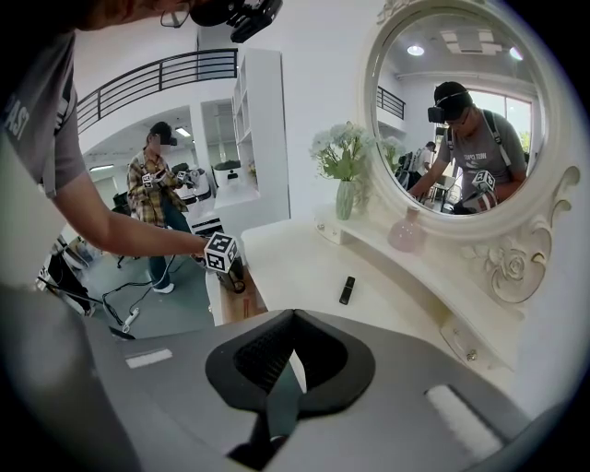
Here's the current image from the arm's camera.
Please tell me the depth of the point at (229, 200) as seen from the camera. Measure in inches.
Depth: 44.5 inches.
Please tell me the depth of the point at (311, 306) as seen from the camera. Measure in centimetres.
That's 30.1 centimetres.
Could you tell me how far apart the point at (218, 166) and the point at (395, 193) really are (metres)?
I get 2.547 metres.
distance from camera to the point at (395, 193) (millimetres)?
347 millimetres or so.
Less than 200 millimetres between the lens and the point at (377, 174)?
no
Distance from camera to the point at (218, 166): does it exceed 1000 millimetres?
yes
